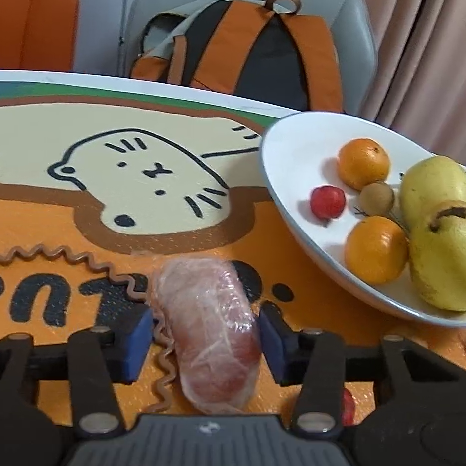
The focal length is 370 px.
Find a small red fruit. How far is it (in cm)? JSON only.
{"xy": [326, 201], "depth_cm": 23.2}
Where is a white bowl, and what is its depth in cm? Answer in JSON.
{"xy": [301, 145], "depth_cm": 26.8}
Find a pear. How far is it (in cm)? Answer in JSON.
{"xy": [453, 248], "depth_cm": 15.5}
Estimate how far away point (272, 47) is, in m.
0.575
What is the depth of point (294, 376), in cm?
10.1
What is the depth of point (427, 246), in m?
0.166
